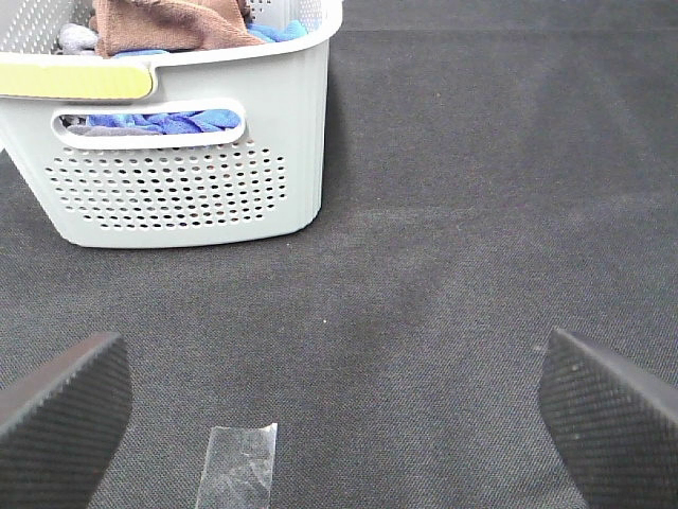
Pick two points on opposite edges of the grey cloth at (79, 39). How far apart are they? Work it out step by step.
Actual size ≈ 3.4 cm
Opposite edges: (58, 39), (96, 39)
Size in pixels = 96 - 58 = 38 px
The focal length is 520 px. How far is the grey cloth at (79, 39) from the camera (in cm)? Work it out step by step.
Depth = focal length · actual size / size in pixels = 520 · 3.4 / 38 = 46.5 cm
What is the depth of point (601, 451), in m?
0.10
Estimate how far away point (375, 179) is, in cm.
49.9
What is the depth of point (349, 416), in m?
0.35
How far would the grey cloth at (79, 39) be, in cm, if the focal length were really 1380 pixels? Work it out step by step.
Depth = focal length · actual size / size in pixels = 1380 · 3.4 / 38 = 123.5 cm
